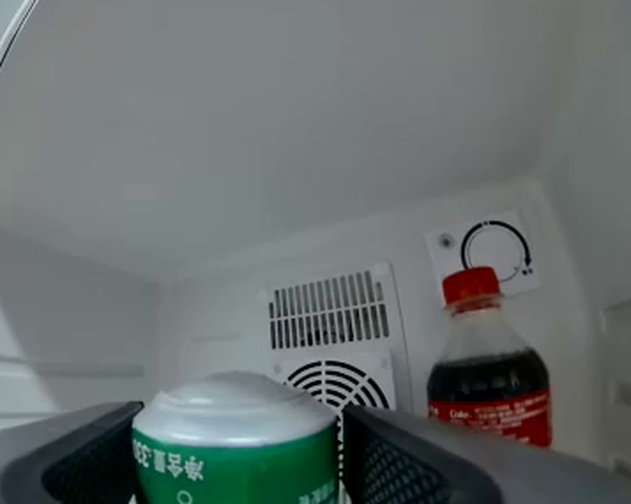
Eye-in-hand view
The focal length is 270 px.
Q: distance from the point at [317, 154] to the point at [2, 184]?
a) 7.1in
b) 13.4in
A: a)
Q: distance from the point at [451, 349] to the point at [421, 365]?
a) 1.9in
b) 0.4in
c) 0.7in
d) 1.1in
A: d)
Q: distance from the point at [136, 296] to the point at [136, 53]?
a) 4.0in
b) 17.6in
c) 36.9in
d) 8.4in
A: d)
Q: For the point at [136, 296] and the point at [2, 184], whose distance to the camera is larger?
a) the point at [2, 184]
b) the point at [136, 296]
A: b)
